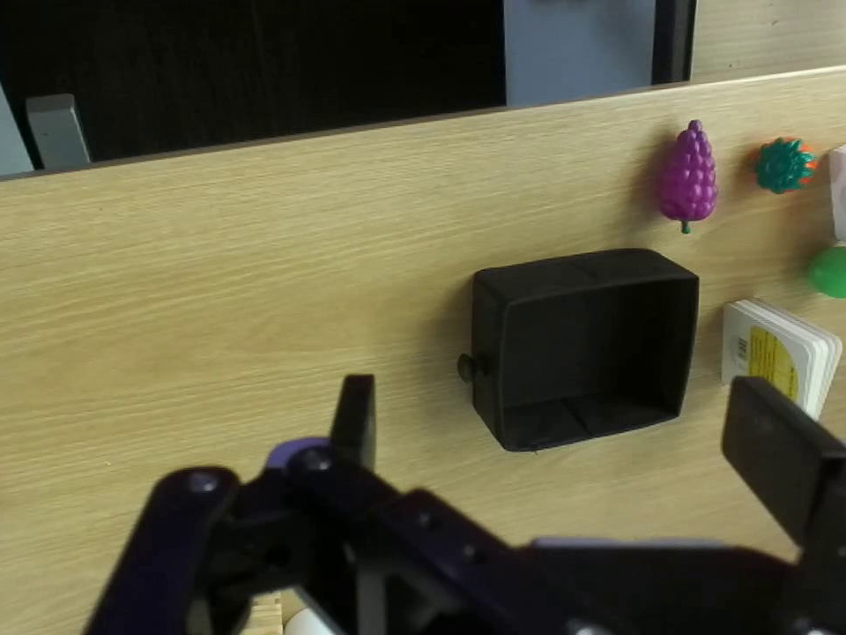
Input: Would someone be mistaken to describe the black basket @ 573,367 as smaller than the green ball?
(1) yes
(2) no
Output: 1
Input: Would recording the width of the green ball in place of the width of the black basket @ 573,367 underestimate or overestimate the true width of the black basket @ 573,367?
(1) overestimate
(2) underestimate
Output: 2
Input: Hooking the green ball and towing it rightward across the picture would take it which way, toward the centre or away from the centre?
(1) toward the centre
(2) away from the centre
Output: 2
